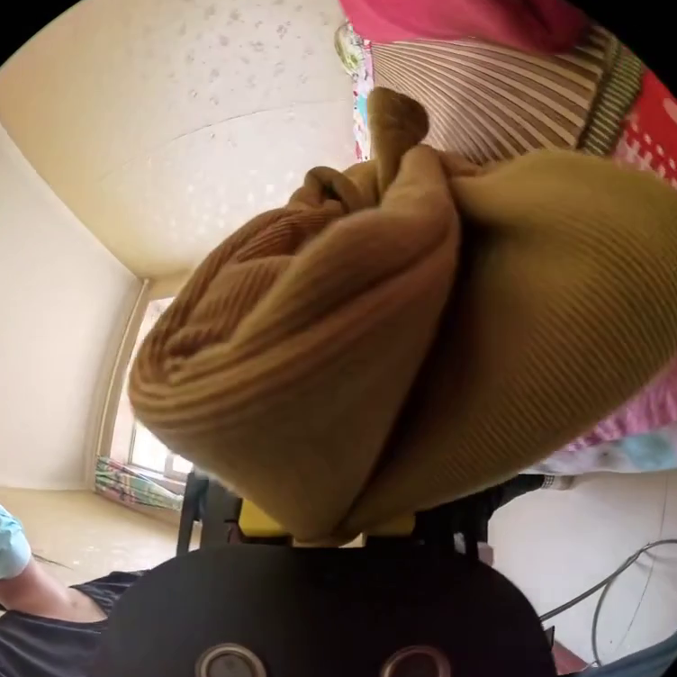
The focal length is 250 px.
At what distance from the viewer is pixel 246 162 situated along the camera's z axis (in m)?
1.57

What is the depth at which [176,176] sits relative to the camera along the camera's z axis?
154.3 cm

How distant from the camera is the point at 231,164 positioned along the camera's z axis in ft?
5.12

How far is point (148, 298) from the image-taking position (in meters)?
2.44

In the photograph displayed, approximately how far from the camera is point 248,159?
61.29 inches
